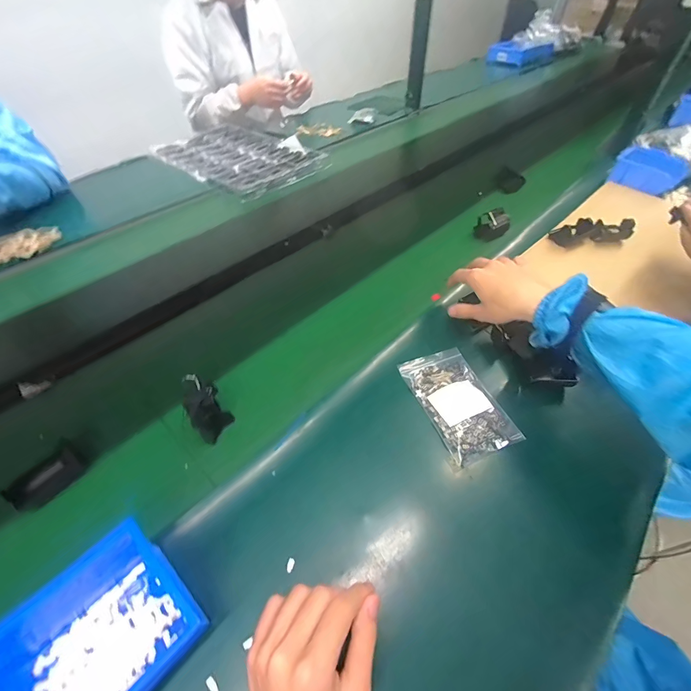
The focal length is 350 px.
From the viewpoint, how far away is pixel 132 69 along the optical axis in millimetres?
1066

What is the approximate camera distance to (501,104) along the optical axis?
5.169ft

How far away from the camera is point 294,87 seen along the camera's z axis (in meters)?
1.183

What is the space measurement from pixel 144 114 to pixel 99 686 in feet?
4.687

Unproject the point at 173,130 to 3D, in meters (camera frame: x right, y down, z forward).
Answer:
(-0.597, -0.747, 1.204)

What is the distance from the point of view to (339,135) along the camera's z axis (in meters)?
1.118

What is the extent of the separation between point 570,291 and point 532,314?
0.043 m

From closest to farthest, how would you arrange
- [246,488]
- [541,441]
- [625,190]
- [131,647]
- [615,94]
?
[131,647] → [246,488] → [541,441] → [625,190] → [615,94]

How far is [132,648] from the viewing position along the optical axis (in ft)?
0.955

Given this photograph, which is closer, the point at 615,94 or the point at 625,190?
the point at 625,190

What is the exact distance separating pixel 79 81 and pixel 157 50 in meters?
0.248

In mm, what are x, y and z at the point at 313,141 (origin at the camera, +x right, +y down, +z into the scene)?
(-95, -616, 1047)

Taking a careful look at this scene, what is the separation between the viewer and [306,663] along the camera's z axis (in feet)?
0.729

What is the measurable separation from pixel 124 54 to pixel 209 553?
1384 mm

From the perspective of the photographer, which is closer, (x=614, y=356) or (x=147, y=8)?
(x=614, y=356)

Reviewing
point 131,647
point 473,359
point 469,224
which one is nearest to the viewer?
point 131,647

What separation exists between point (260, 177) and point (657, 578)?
1.416 metres

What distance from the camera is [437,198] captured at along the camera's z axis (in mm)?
707

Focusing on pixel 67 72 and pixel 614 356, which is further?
pixel 67 72

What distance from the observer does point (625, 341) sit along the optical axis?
1.102 ft

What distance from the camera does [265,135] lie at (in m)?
1.102

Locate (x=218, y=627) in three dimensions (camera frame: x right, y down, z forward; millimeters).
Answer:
(-113, 250, 307)

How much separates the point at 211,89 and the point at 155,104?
191 millimetres
